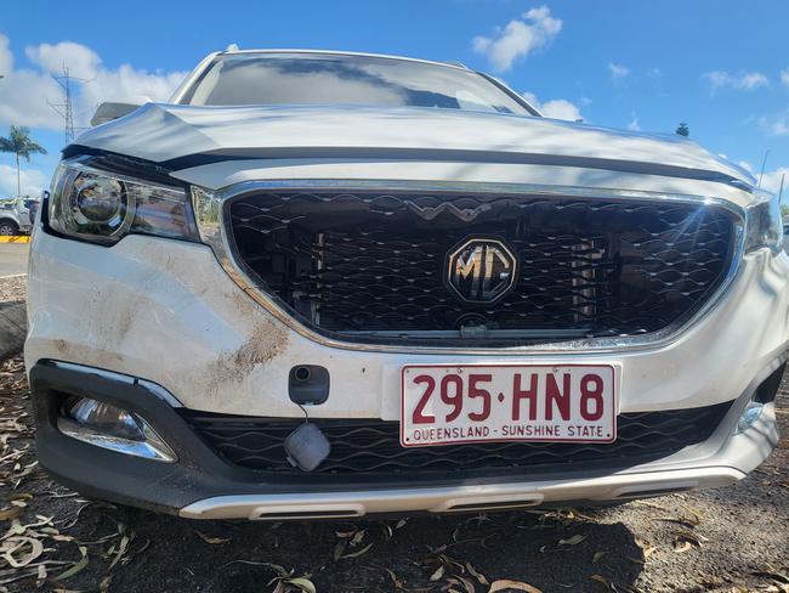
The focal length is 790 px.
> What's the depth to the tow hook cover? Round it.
~1.4 m
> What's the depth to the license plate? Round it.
~1.4 m
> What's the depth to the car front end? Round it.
~1.5 m
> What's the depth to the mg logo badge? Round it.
~1.5 m
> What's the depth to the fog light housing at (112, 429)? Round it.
~1.4 m
